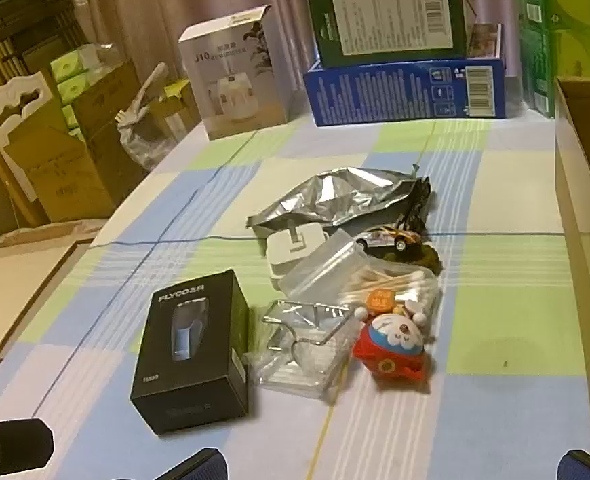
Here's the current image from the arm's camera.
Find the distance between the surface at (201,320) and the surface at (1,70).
1725 mm

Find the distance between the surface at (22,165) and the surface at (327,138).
1065 mm

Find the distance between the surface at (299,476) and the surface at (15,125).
1583 mm

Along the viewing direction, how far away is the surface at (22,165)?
1348 mm

